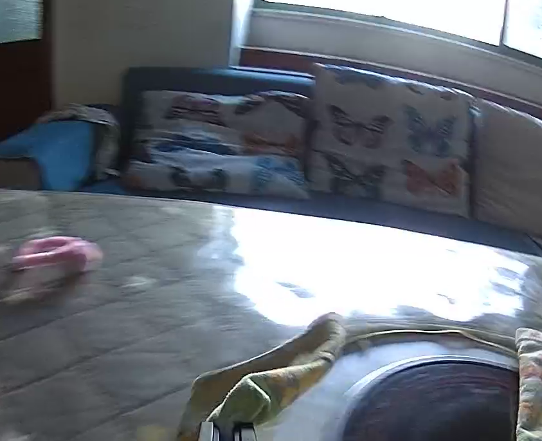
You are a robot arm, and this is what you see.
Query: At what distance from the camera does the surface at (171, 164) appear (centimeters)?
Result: 154.7 cm
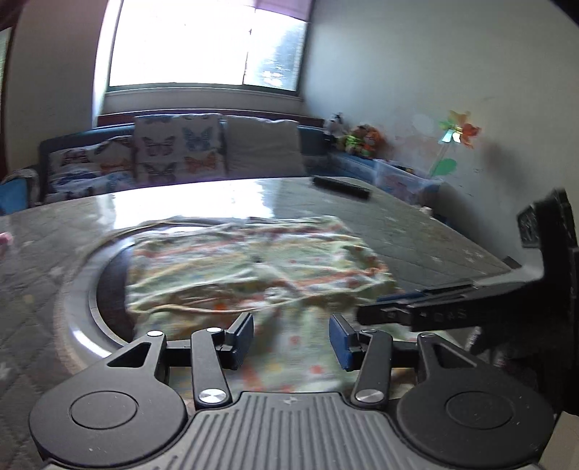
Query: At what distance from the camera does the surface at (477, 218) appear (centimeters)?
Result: 141.5 cm
